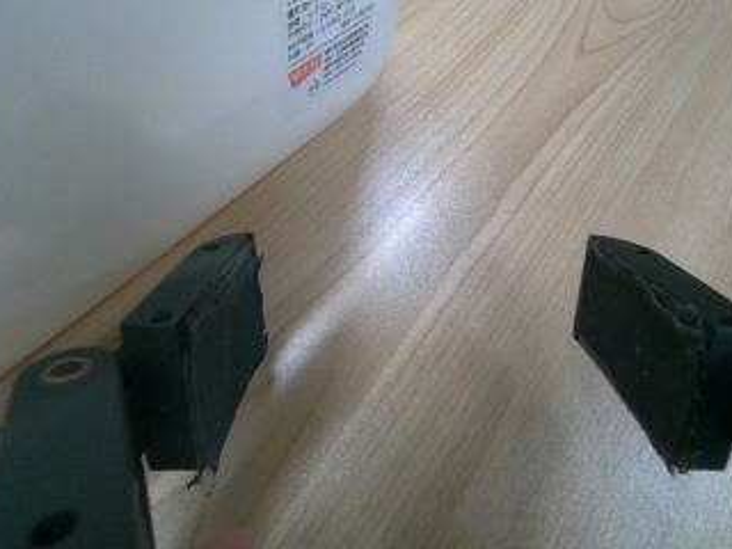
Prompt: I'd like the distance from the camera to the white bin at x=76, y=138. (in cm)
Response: about 8.3 cm

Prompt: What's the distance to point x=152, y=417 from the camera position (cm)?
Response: about 7.3 cm

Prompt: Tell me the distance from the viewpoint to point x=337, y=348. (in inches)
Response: about 4.7 in

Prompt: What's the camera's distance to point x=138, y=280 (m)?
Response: about 0.112 m

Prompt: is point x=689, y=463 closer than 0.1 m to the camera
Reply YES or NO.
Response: YES

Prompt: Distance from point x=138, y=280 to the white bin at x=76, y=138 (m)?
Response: about 0.037 m

